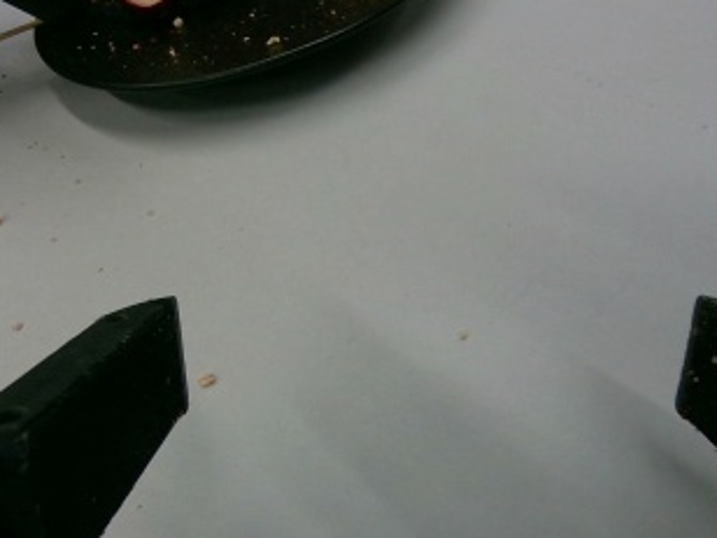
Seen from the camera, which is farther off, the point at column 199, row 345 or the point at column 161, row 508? the point at column 199, row 345
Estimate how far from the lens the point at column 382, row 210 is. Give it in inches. 6.2 inches
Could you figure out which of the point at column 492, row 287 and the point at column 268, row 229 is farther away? the point at column 268, row 229
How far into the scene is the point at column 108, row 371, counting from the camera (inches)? 2.7 inches
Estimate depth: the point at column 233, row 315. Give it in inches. 5.8 inches
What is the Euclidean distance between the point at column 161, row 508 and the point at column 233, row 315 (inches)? 2.0 inches
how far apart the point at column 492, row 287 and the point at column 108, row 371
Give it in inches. 3.7 inches
